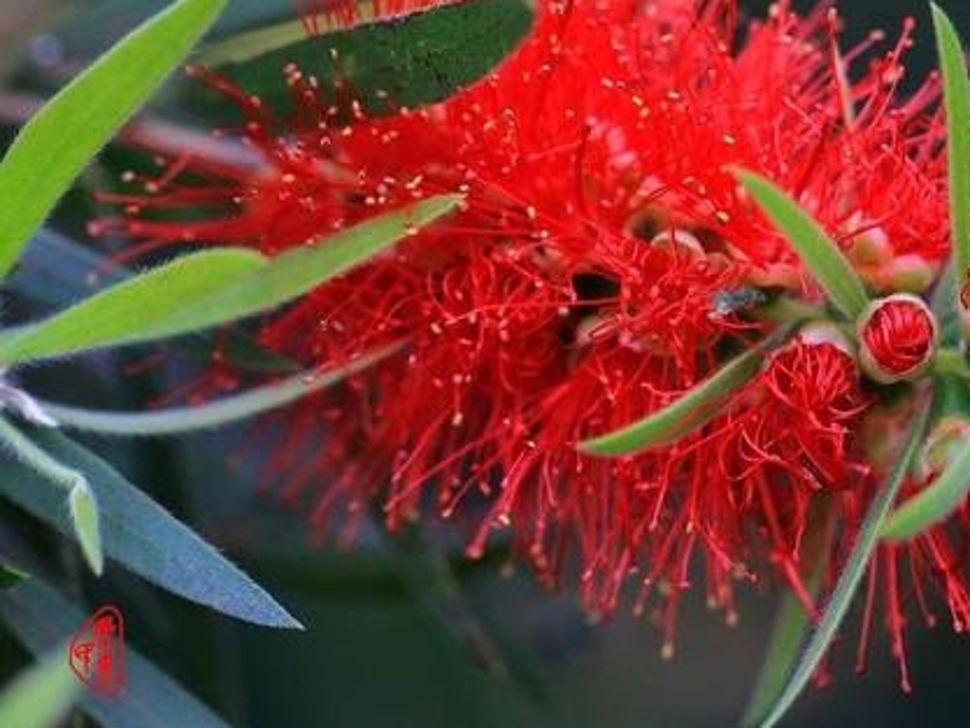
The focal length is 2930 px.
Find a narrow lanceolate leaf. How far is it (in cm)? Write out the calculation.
Location: (205, 412)
Edges: (56, 422), (387, 352)
Span in pixels = sqrt((387 - 56)^2 + (422 - 352)^2) = 338 px
True span ≈ 3.6 cm
Depth = focal length * true span / span in pixels = 2930 * 3.6 / 338 = 31.2 cm
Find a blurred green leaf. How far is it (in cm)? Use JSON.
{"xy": [847, 580], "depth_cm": 28.9}
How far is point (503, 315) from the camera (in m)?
0.321
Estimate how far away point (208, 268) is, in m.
0.278
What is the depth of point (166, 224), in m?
0.350
